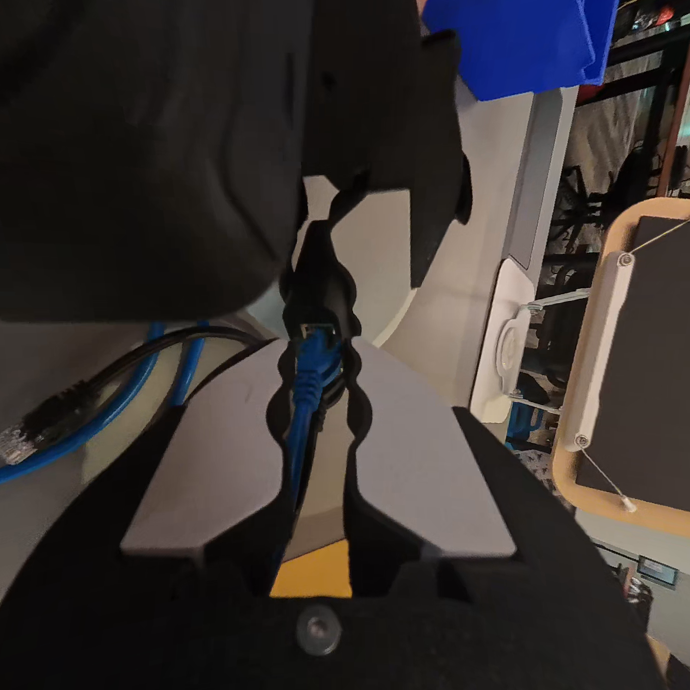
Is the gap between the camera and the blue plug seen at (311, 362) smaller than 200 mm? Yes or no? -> yes
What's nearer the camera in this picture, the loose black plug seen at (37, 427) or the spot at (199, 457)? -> That's the spot at (199, 457).
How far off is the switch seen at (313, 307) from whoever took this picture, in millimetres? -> Roughly 136 mm from the viewpoint.
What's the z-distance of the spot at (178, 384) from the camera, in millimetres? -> Roughly 190 mm.
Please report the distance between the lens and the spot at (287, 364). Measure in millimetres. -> It's about 114 mm away.
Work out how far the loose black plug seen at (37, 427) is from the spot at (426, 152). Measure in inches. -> Roughly 6.8 in in a straight line.
